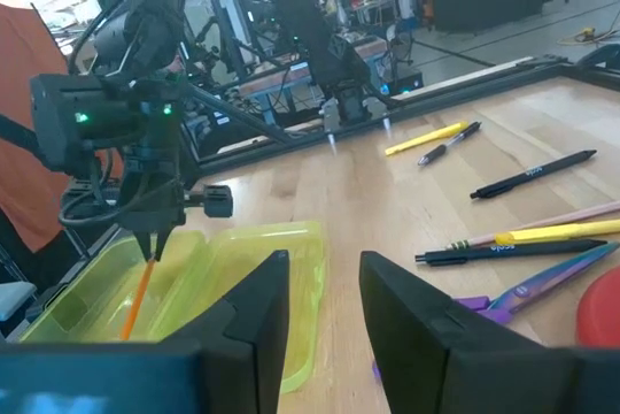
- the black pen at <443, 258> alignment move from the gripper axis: Right: 5.0 inches; down: 4.2 inches
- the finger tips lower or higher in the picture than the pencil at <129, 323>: Higher
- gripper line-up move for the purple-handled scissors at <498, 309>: Right: 5.4 inches; down: 4.3 inches
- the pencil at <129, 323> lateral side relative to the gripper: Left
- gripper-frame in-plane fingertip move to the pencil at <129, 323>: Left: 7.3 inches; down: 7.7 inches
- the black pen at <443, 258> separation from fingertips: 10.3 inches
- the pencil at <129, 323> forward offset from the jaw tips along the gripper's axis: 8.9 inches
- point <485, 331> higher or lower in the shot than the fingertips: Lower
